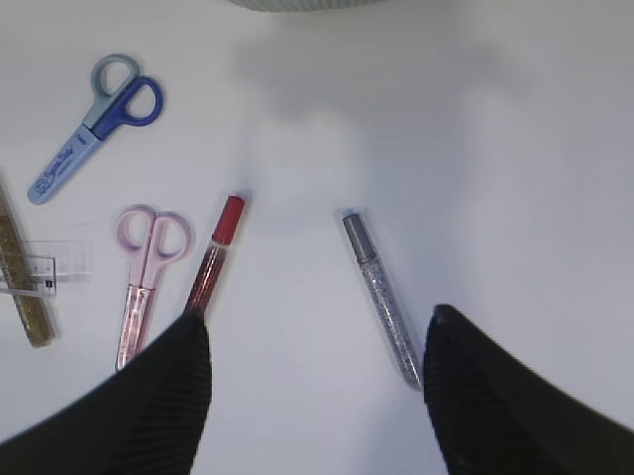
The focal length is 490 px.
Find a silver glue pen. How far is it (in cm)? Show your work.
Position in the image: (370, 266)
Opposite edges: (349, 214), (420, 390)
Apparent size = sqrt((420 - 349)^2 + (390 - 214)^2) = 190 px
Actual size: about 13.0 cm
Distance = focal length * actual size / apparent size = 490 * 13.0 / 190 = 33.5 cm
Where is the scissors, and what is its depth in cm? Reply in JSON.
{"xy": [109, 113], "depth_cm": 33.5}
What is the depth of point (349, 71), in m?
0.323
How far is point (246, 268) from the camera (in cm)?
34.3
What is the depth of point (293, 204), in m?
0.336
